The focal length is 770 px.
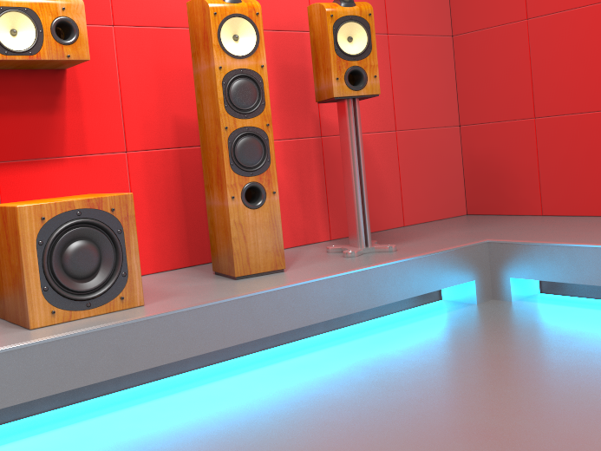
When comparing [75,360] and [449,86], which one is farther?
[449,86]

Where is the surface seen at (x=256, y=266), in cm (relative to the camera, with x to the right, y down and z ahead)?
(-16, 15, 282)

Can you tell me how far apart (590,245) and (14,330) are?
199 cm

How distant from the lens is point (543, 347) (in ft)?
8.06

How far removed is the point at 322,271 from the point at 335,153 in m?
1.06

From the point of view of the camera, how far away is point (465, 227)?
372cm

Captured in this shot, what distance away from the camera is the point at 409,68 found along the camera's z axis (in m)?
4.01

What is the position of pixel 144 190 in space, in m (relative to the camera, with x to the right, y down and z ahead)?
(-0.63, -0.14, 3.12)

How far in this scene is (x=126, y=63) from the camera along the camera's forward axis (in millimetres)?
3053

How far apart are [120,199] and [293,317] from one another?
69 cm

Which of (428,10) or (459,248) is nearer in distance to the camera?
(459,248)

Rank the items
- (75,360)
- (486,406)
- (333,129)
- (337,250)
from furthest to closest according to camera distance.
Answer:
(333,129) > (337,250) > (75,360) > (486,406)

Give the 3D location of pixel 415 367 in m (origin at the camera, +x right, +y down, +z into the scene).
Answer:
(0.35, 0.43, 2.38)

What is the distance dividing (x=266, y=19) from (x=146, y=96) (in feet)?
2.35

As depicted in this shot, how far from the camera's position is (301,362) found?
2.55 m

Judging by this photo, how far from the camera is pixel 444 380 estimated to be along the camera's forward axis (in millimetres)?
2224

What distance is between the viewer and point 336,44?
3.03m

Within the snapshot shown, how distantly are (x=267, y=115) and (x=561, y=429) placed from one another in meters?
1.53

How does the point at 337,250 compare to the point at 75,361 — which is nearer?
the point at 75,361

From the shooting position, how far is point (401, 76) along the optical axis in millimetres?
3980

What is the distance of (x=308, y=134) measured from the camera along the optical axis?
3.61 m

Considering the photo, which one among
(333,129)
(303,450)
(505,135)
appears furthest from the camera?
(505,135)

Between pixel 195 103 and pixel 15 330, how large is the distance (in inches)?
52.6
